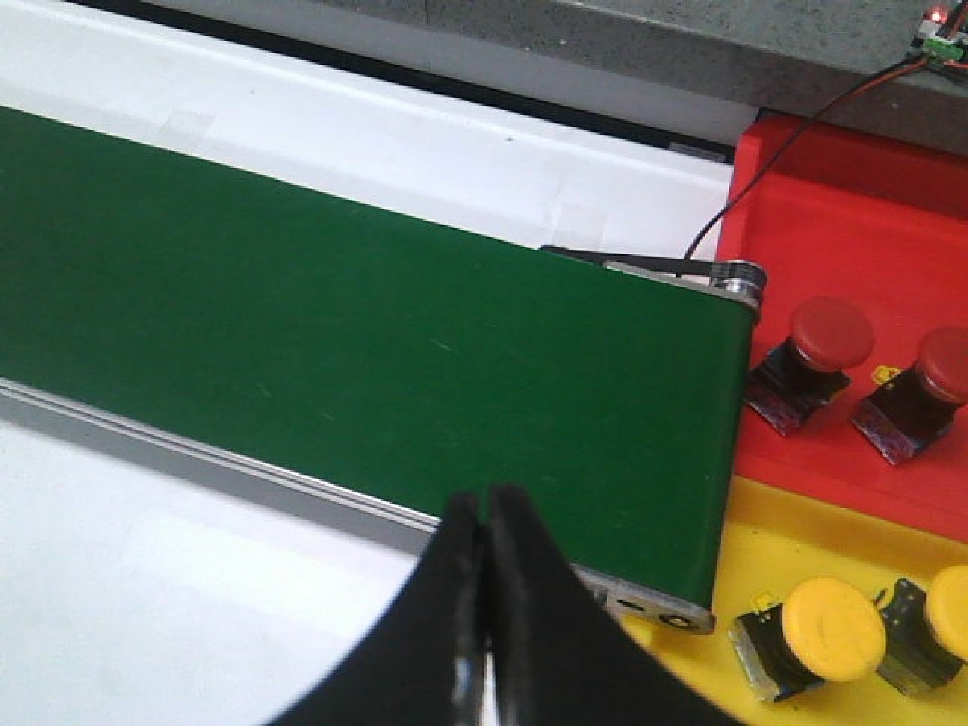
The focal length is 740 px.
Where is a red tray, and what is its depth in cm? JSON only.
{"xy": [858, 220], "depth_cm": 47.9}
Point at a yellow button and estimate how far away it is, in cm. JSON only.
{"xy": [835, 636], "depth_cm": 28.0}
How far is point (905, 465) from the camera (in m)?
0.39
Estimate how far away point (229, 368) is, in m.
0.34
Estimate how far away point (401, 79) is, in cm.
54.0
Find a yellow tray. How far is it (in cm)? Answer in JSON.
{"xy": [784, 537], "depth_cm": 37.2}
